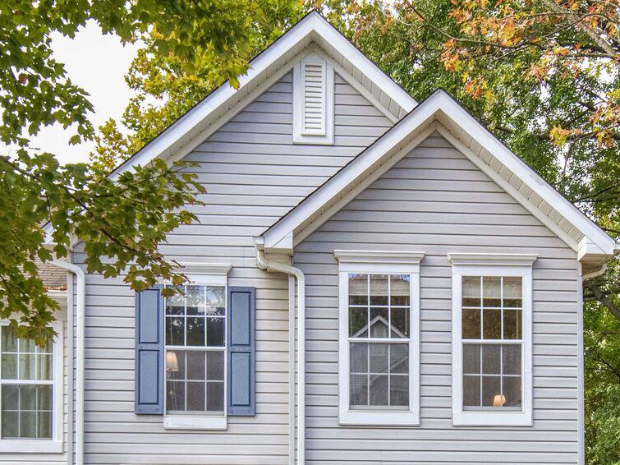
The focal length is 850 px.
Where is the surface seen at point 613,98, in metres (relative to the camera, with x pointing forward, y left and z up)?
(10.88, -3.90, 1.70)

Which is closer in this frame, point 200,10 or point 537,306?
point 200,10

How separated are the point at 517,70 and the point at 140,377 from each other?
7.83 m

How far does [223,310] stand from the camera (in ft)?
37.7

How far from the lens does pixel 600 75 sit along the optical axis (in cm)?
1433

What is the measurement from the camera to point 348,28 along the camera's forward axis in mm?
18111

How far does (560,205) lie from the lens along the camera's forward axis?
36.3ft

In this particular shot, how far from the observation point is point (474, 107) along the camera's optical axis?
16845 millimetres

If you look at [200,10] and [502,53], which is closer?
[200,10]

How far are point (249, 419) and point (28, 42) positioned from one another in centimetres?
626

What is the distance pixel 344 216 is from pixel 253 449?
3329mm

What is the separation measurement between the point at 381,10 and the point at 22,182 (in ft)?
28.7

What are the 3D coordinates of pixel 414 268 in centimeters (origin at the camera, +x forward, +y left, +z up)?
(1122, -139, -48)

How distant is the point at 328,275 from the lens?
1116 centimetres

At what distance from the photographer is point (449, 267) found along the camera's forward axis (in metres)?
11.3

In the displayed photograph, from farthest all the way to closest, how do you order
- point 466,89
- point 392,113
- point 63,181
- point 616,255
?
point 616,255 → point 392,113 → point 466,89 → point 63,181

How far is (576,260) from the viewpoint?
11.2 m

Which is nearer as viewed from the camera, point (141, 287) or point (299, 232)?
point (141, 287)

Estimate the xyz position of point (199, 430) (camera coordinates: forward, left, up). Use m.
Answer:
(11.15, 1.46, -2.63)

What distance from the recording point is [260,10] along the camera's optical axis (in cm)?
817

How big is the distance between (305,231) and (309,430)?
259 cm

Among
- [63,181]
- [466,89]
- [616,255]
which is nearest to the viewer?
[63,181]

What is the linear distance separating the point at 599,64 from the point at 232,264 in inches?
266
